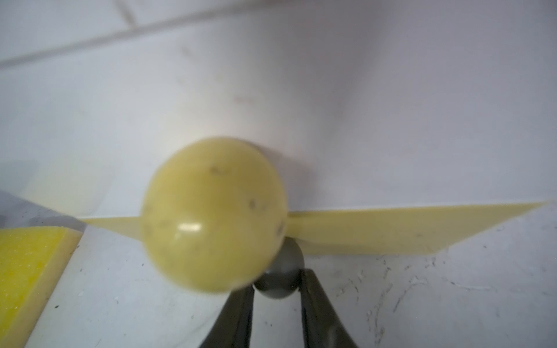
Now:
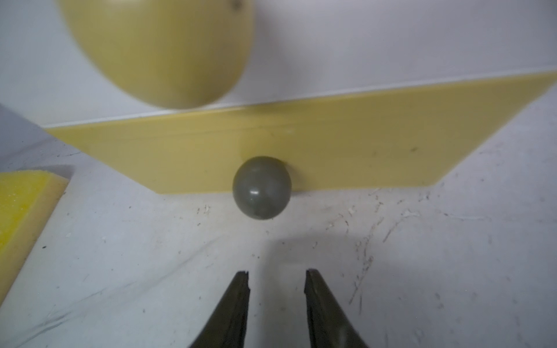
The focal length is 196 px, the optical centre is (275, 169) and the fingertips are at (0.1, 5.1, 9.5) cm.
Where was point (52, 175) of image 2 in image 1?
[67, 230]
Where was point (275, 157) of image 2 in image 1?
[287, 236]
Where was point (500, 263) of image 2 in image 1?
[511, 340]
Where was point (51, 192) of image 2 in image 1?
[65, 246]
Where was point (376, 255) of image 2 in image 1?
[387, 326]
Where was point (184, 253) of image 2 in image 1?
[197, 318]
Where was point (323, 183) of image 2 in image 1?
[332, 249]
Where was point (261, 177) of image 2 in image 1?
[277, 260]
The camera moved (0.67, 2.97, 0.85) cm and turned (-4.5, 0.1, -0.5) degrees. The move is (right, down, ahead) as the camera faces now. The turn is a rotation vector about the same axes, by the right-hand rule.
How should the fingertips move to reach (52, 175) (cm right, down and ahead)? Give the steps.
Same point in image 1: (67, 230)
Lens distortion: small, but non-square pixels can throw off triangulation
Depth: about 16.3 cm
Right of the camera: about -18.7 cm
Down from the camera: about 0.5 cm
Offset = (right, down, depth) - fingertips = (-18.7, 0.5, 16.3) - (0.1, 5.1, 9.5) = (-18.8, -4.6, 6.8) cm
Between the fingers? no
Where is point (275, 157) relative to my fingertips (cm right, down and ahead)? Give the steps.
Same point in image 1: (287, 236)
Lens distortion: small, but non-square pixels can throw off triangulation
Depth: about 9.3 cm
Right of the camera = (x - centre x) * depth / focal length = (275 - 275) * 9.3 / 196 = 0.0 cm
Down from the camera = (y - centre y) * depth / focal length = (157 - 169) * 9.3 / 196 = -0.6 cm
Offset = (right, down, depth) - fingertips = (0.0, -0.6, 9.3) - (0.1, 5.1, 9.5) = (-0.1, -5.7, -0.2) cm
Between the fingers? no
